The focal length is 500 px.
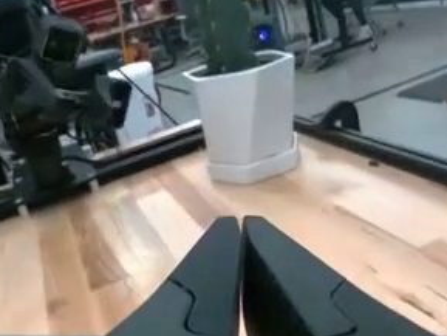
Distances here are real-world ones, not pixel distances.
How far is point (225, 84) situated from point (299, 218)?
7.44 inches

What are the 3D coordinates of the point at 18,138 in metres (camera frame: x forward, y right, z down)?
(0.662, -0.279, -0.040)

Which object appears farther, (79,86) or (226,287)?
(79,86)

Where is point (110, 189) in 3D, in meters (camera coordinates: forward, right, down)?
(0.697, -0.159, 0.030)

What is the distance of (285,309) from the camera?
71 millimetres

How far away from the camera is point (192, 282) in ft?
0.243

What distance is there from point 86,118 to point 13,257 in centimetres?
17.7

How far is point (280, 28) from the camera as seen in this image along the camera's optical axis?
4543mm

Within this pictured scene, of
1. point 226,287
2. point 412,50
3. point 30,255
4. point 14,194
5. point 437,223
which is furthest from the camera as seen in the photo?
point 412,50

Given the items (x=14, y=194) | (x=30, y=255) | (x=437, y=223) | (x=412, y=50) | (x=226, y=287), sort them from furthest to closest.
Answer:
(x=412, y=50)
(x=14, y=194)
(x=30, y=255)
(x=437, y=223)
(x=226, y=287)

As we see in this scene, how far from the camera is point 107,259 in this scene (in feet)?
1.621

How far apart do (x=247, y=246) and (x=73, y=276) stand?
42.0 cm

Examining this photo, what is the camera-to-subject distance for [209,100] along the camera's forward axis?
60.7 centimetres

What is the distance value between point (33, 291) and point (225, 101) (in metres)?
0.299

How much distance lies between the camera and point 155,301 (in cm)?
6.9

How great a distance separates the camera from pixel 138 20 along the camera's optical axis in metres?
4.705

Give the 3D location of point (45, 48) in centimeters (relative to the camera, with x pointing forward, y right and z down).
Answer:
(57.6, -21.1, -14.1)

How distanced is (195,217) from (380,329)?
48.5 cm

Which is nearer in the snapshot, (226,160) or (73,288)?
(73,288)

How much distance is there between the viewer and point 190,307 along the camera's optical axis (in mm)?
67

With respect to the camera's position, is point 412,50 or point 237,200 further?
point 412,50

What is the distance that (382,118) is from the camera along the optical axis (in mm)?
3116

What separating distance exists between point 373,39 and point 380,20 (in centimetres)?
55.2
